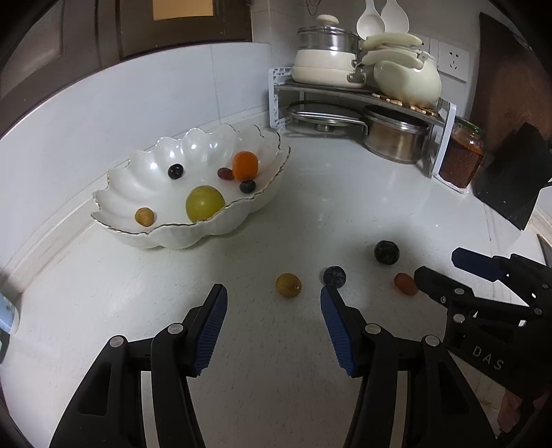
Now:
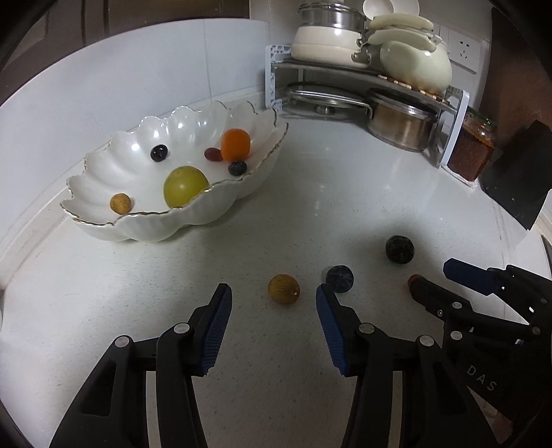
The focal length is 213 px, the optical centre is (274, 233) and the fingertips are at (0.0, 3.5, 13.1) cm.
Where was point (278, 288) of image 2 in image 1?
[284, 283]
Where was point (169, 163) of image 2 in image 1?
[185, 181]
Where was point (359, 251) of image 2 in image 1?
[353, 253]
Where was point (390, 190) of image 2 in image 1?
[386, 200]
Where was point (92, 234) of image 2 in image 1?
[125, 241]
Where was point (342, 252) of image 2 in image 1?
[338, 255]
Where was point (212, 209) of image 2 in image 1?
[230, 222]
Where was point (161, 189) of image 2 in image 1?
[183, 205]
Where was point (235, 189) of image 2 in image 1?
[248, 206]
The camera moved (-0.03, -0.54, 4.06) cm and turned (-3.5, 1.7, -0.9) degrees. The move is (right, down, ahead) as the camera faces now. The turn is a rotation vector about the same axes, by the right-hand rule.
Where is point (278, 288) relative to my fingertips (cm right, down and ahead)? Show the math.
Same point in image 1: (284, 283)
Lens distortion: small
With the camera's turn undone = (284, 283) rotated by (3.5, -1.7, 0.9) degrees = (277, 270)
Parallax in y = 270 - 288 = -18 px
Pixels from centre = 270 - 233 = 37 px
Depth = (focal length × move down - pixels from centre × move ahead) / parallax = (213 × (-0.54) - 37 × 4.06) / (-18) = (-115.02 - 150.22) / (-18) = -265.24 / (-18) = 14.7 cm
Right of the camera = (x - centre x) × depth / focal length = (278 - 274) × 14.7 / 213 = 0.3 cm
Down from the camera = (y - centre y) × depth / focal length = (288 - 233) × 14.7 / 213 = 3.8 cm
Offset = (right, down, depth) - fingertips = (0.3, 3.8, 14.7) - (0.0, 3.5, 13.1) = (0.3, 0.3, 1.6) cm
Would closing now pinch that exact spot? maybe
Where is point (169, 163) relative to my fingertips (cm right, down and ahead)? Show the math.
Same point in image 1: (185, 181)
Lens distortion: too large to triangulate
Depth ≈ 28.6 cm
Right of the camera ≈ -16.0 cm
Down from the camera ≈ -10.8 cm
Offset = (right, down, depth) - fingertips = (-16.0, -10.8, 28.6) - (0.0, 3.5, 13.1) = (-16.0, -14.3, 15.5) cm
Would closing now pinch that exact spot? no
